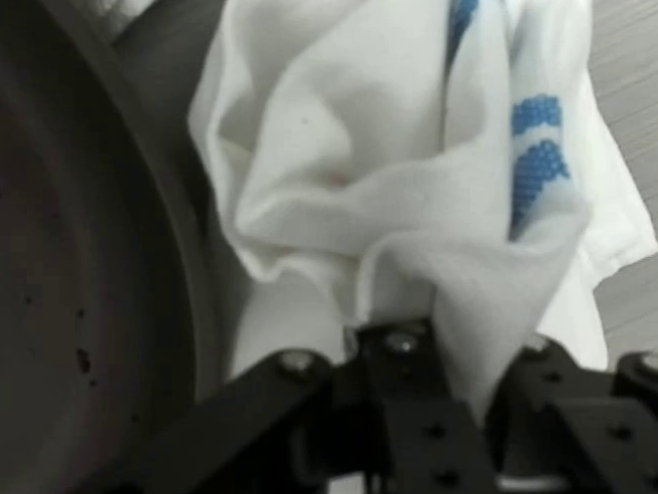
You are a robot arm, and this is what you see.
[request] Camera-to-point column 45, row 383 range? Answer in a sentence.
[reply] Relative to the camera, point column 45, row 383 sits at a depth of 251 millimetres.
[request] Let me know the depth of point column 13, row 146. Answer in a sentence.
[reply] Judging by eye, point column 13, row 146 is 219 millimetres from the camera.
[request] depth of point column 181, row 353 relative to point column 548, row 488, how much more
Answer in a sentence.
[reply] Depth-wise, point column 181, row 353 exceeds point column 548, row 488 by 112 millimetres.
